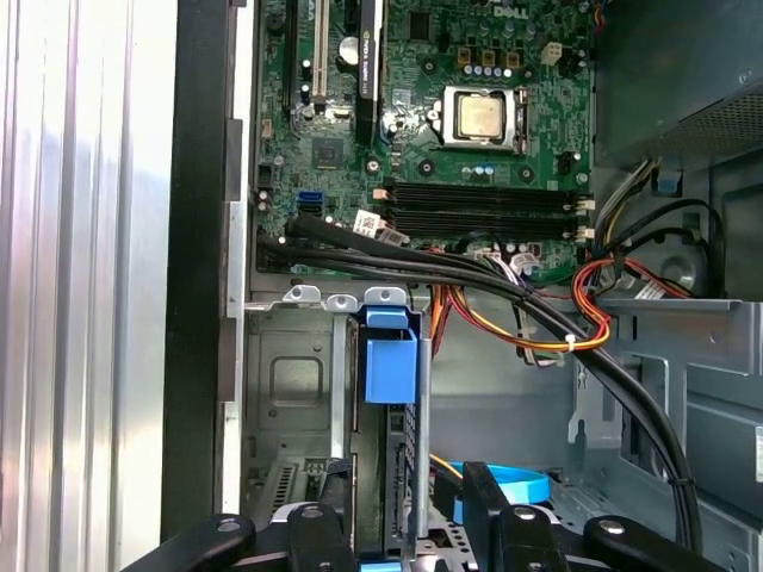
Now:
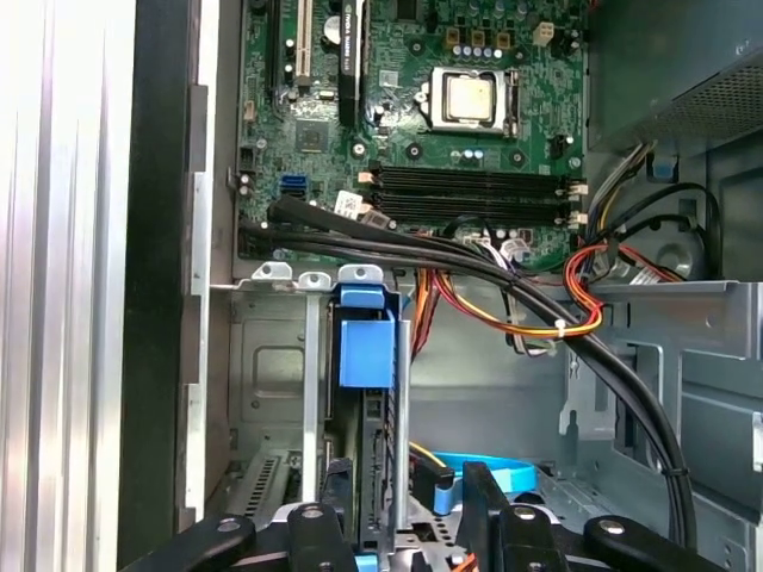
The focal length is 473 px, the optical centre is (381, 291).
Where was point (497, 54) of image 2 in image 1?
[507, 73]
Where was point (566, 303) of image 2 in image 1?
[574, 315]
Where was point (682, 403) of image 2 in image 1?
[687, 414]
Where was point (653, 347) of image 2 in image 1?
[659, 360]
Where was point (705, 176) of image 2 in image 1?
[708, 191]
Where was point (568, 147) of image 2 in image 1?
[575, 163]
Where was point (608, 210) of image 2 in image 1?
[614, 224]
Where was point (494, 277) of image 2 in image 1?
[505, 292]
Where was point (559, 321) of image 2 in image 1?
[569, 335]
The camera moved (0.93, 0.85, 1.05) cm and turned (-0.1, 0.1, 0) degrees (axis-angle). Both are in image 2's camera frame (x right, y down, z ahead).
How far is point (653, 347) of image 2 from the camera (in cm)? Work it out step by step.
Same point in image 1: (659, 360)
Lens distortion: small
Corrected for the turn = (659, 360) rotated by (0.1, -0.1, 0) degrees = (658, 359)
Disparity in y = 359 - 347 = 12 px
Pixels from centre = 359 - 291 = 68 px
Depth = (focal length * move down - pixels from centre * move ahead) / disparity = (473 * 0.85 - 68 * 1.05) / 12 = (402.05 - 71.4) / 12 = 330.65 / 12 = 27.6 cm
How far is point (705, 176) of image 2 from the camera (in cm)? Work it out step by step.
Same point in image 1: (708, 191)
Lens distortion: small
Corrected for the turn = (708, 191) rotated by (0.1, -0.1, 0) degrees = (707, 190)
Disparity in y = 190 - 176 = 14 px
Pixels from centre = 190 - 291 = -101 px
Depth = (focal length * move down - pixels from centre * move ahead) / disparity = (473 * 0.85 - (-101) * 1.05) / 14 = (402.05 - (-106.05)) / 14 = 508.1 / 14 = 36.3 cm
